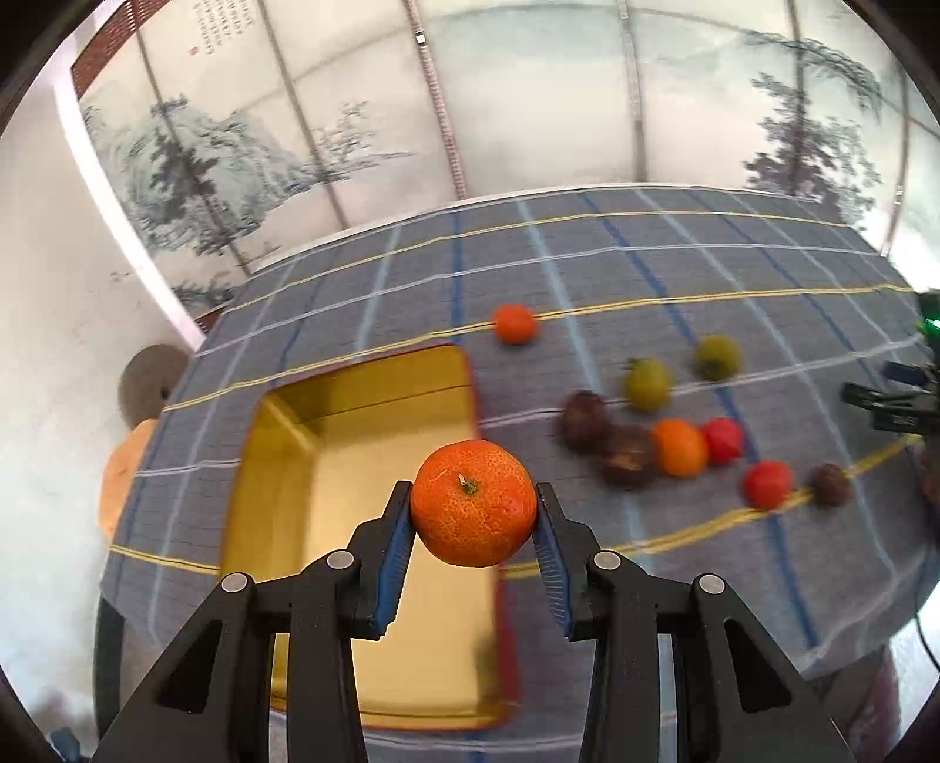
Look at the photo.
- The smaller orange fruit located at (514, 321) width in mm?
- Approx. 36mm.
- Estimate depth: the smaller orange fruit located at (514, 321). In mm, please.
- Approx. 284mm.
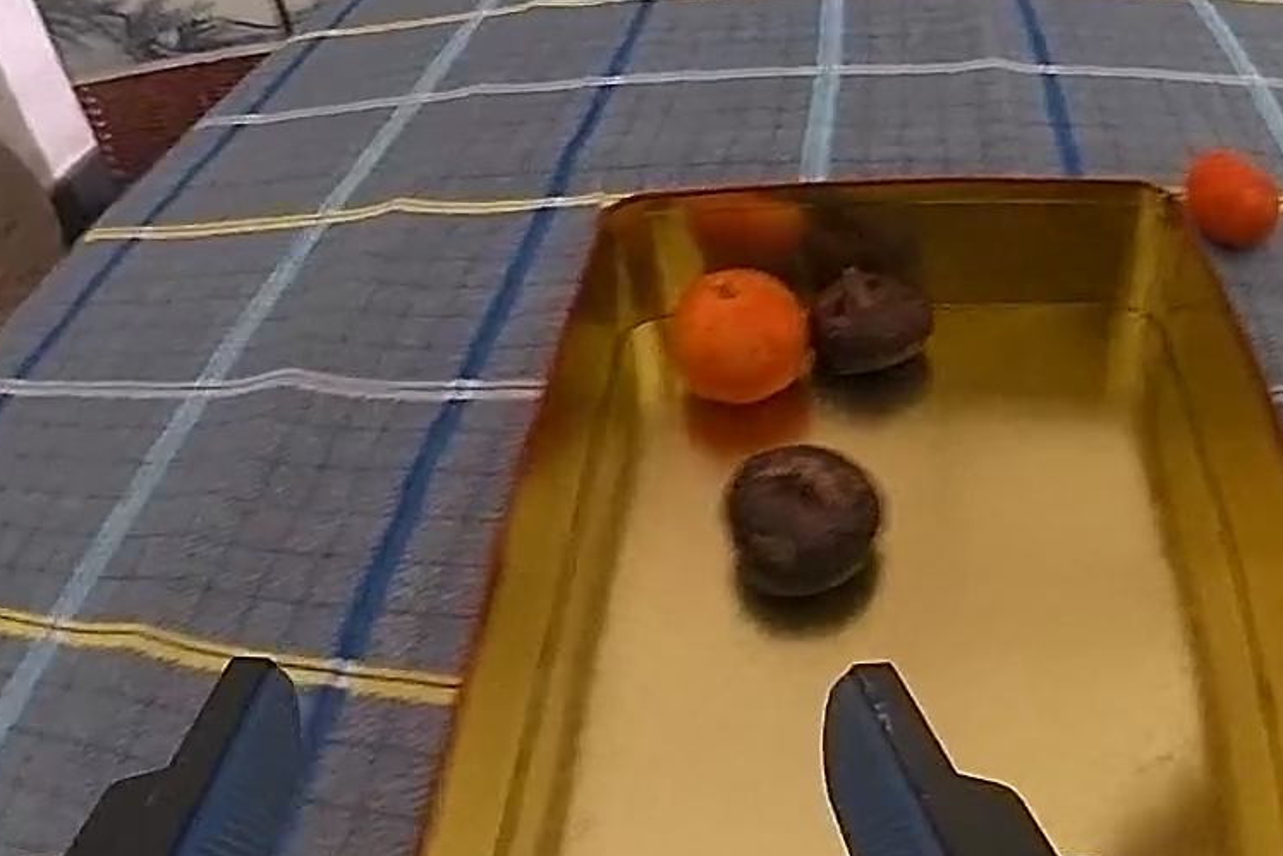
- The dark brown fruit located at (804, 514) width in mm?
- Approx. 37mm.
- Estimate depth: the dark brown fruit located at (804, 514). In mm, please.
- Approx. 245mm.
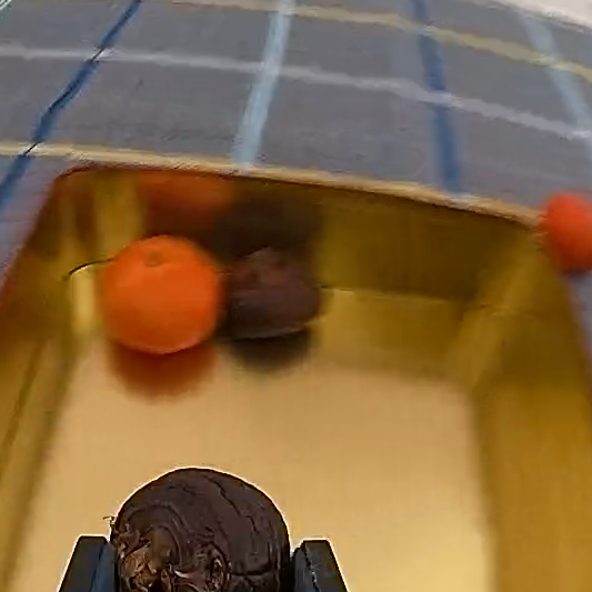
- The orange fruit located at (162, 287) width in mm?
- Approx. 41mm.
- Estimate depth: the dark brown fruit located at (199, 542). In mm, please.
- Approx. 110mm.
